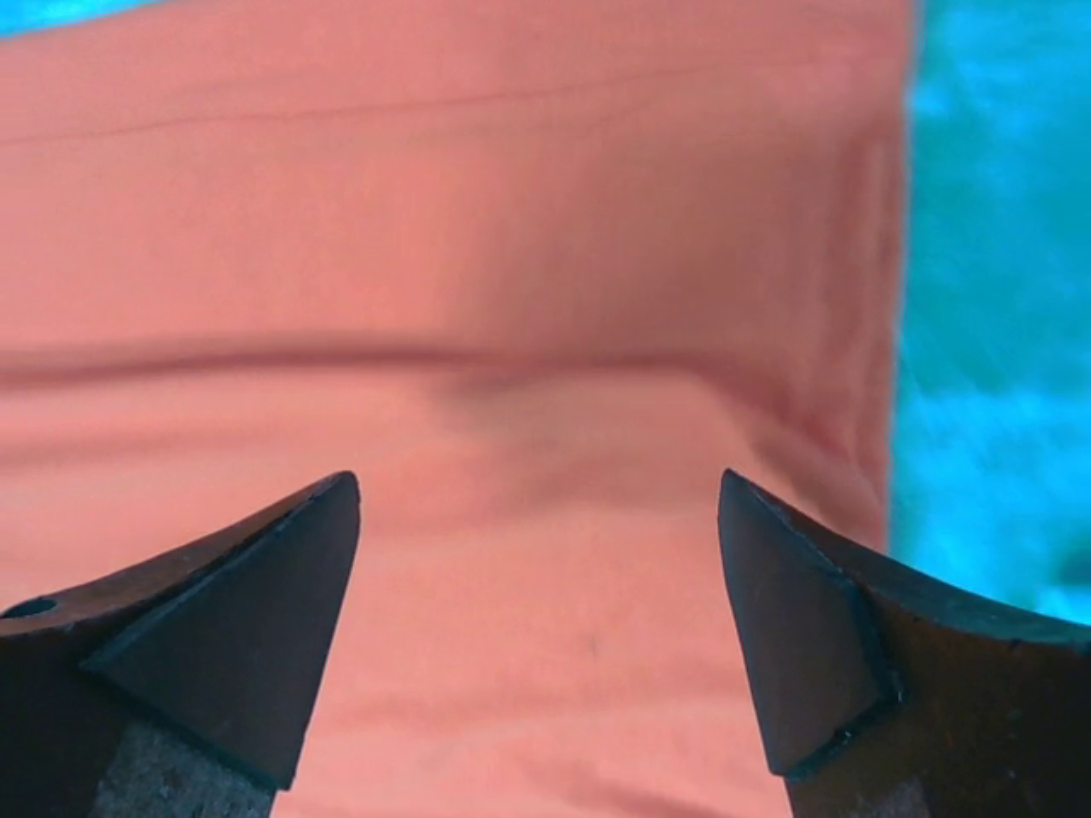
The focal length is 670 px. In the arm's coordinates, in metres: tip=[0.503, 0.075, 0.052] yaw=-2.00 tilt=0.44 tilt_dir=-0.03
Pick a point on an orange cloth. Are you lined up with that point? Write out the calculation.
Orange cloth: at (536, 264)
Spot straight below the gripper: (562, 420)
Gap right in the image ≈ -0.006 m
Gap up in the image ≈ 0.041 m
Image right, in the arm's axes = (cos(yaw), sin(yaw)) = (cos(-2.00), sin(-2.00)) = (-0.416, -0.909)
Image up, in the arm's axes = (-sin(yaw), cos(yaw)) = (0.909, -0.416)
Move = gap right × image right + gap up × image up = -0.006 × (-0.416, -0.909) + 0.041 × (0.909, -0.416) = (0.040, -0.012) m
Goal = tip + move = (0.503, 0.075) + (0.040, -0.012) = (0.543, 0.063) m
Distance to move = √(0.040² + (-0.012)²) = 0.042 m
Lined up (within 0.02 m)? 0.042 ≥ 0.02, so no
